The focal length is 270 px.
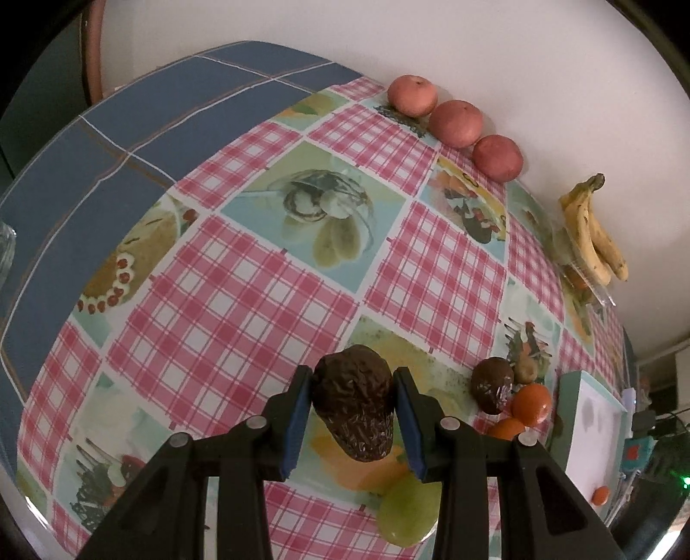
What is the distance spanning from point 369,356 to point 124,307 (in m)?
0.152

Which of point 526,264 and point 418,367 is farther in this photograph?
point 526,264

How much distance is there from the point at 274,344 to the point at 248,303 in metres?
0.030

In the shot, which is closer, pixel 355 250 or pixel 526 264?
pixel 355 250

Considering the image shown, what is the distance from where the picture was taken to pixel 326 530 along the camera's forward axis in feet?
0.385

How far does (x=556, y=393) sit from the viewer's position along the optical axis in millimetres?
225

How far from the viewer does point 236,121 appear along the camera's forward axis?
20.3 cm

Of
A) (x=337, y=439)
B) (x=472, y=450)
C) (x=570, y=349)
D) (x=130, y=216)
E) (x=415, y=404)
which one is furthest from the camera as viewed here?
(x=570, y=349)

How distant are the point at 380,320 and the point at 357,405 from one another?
85 millimetres

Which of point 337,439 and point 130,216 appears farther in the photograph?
point 130,216

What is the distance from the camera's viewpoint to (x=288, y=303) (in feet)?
0.531

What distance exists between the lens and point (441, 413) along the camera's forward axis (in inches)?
3.28

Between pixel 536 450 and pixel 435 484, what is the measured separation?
0.301ft

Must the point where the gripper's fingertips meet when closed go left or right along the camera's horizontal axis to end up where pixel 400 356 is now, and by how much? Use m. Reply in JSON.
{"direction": "right", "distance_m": 0.035}

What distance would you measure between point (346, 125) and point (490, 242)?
205mm

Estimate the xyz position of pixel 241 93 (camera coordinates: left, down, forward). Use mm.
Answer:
(130, -252, 223)

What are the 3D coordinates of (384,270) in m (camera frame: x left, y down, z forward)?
(-0.026, -0.024, 0.195)

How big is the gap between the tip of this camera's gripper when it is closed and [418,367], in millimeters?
68

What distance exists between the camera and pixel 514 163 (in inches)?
11.13

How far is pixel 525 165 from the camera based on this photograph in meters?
0.346

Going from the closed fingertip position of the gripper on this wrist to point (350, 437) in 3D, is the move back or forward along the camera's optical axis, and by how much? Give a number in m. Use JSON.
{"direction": "back", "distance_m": 0.027}

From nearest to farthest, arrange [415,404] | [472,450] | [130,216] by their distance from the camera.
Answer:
[472,450] → [415,404] → [130,216]

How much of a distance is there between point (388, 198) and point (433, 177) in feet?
0.259

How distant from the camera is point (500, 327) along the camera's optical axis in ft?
0.720

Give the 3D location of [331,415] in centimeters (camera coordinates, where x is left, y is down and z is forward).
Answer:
(0.8, 4.7, 10.5)

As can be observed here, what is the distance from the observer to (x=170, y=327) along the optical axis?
0.131 meters

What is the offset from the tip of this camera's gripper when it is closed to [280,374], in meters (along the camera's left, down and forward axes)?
(0.039, 0.007, 0.015)
